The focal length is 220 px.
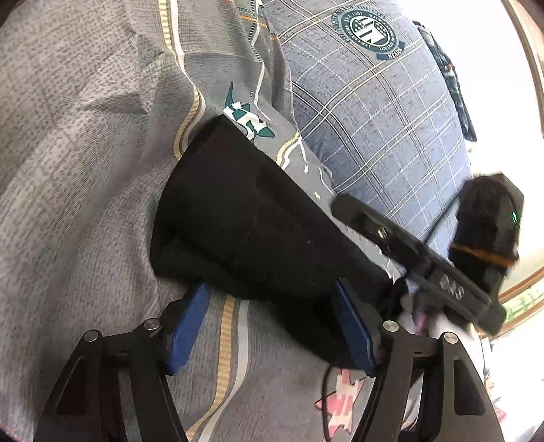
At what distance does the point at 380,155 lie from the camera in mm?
446

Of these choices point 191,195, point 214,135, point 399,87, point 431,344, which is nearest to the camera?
point 431,344

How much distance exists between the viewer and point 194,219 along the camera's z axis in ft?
0.372

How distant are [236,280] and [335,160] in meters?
0.400

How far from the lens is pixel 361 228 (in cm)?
13.4

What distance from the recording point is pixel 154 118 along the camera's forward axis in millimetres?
86

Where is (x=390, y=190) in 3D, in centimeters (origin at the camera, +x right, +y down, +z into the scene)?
(29.1, -7.6, 49.4)

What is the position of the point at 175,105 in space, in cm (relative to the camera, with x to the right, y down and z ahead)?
(-5.1, -6.2, 10.0)

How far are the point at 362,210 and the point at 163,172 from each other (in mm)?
129

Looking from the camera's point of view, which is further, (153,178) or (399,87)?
(399,87)

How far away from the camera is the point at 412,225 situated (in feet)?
1.823

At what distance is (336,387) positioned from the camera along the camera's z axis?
0.165 metres

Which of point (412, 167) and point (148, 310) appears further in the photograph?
point (412, 167)

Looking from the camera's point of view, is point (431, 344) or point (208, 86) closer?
point (431, 344)

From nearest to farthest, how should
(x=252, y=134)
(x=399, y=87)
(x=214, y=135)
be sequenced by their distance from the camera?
(x=214, y=135) → (x=252, y=134) → (x=399, y=87)

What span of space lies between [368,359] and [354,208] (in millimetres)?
95

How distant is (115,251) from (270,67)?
37.6 centimetres

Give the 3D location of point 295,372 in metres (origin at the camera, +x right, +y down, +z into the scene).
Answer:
(0.018, 0.112, 0.138)

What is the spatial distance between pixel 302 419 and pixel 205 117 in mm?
239

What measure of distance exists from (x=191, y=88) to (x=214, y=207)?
7.1 cm

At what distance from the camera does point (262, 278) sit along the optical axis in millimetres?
123

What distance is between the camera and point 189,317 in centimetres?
8.5

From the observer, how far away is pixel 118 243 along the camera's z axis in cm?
8.8
